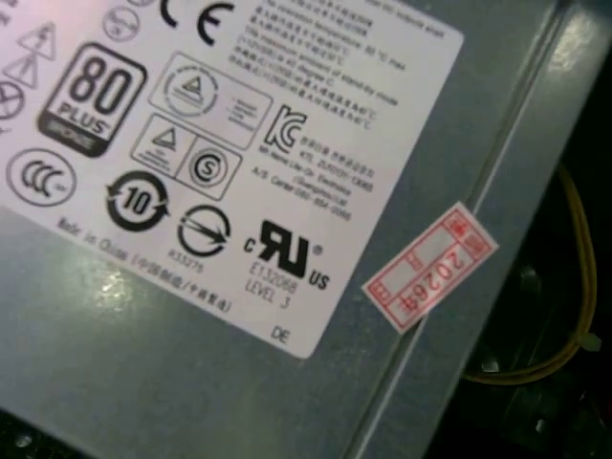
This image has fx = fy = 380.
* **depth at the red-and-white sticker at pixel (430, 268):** 43mm
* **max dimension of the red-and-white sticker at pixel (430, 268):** 15mm
